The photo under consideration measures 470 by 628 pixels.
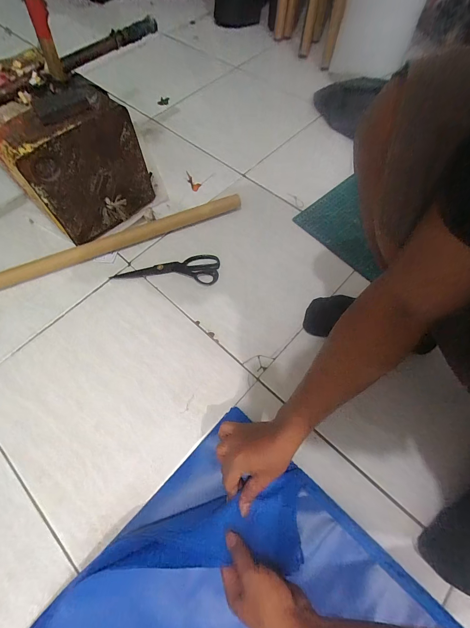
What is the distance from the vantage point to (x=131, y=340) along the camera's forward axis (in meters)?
0.593

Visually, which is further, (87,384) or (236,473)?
(87,384)

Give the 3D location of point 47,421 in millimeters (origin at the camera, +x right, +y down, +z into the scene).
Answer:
(-335, 193, 525)

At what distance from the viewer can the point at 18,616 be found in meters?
0.416

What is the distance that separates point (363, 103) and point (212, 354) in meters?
0.924

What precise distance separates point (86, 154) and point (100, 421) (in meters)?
0.498

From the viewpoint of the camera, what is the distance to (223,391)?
54.5cm

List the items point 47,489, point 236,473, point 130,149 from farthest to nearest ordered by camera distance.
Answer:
point 130,149 > point 47,489 > point 236,473

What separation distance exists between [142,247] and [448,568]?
31.08 inches

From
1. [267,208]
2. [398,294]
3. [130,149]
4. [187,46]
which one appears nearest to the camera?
[398,294]

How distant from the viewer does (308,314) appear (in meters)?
0.607

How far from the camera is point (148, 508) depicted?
45.9cm

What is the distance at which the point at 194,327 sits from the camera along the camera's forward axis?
0.605 m

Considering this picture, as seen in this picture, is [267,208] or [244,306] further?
[267,208]

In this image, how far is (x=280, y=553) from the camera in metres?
0.414

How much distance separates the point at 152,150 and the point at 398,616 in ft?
3.424

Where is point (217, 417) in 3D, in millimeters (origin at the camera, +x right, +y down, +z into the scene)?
(-31, 186, 527)

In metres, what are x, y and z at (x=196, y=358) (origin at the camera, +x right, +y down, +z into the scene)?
(-0.074, 0.087, 0.571)

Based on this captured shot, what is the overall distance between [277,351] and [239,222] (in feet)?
1.121

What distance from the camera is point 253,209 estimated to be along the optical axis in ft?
2.440

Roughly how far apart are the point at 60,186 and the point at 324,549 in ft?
2.499

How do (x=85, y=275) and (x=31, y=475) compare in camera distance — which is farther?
(x=85, y=275)

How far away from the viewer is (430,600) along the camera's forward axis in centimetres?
39.4
